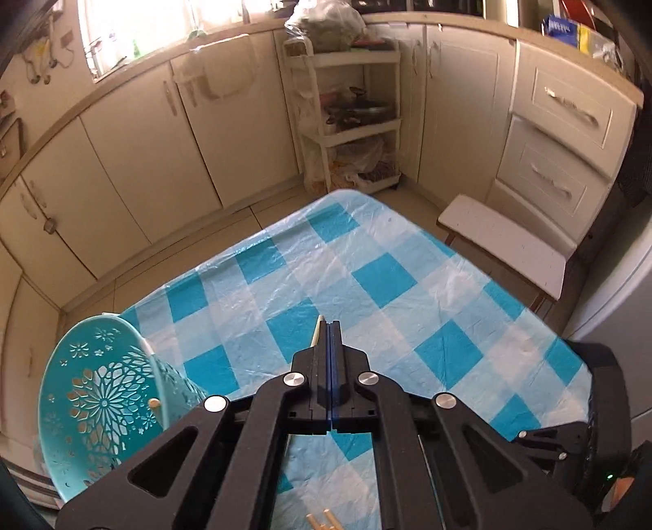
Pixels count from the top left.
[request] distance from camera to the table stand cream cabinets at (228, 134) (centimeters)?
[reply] 79.3 centimeters.
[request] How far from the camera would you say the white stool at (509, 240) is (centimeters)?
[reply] 51.0 centimeters.
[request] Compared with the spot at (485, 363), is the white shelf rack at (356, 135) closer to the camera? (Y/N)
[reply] N.
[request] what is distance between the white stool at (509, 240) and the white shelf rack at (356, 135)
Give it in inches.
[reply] 23.5 inches.
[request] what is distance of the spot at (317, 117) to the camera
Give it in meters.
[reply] 0.707 meters.
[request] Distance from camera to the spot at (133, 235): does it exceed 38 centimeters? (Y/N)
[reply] Y.
